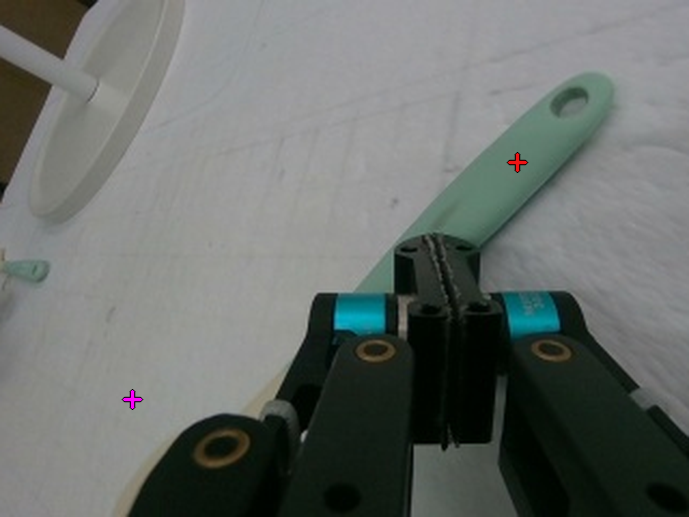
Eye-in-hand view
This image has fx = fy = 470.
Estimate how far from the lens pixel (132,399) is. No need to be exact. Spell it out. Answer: Twenty centimetres
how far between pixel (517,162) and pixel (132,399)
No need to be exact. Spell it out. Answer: Eighteen centimetres
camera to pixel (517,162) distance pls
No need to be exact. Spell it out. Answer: Ten centimetres
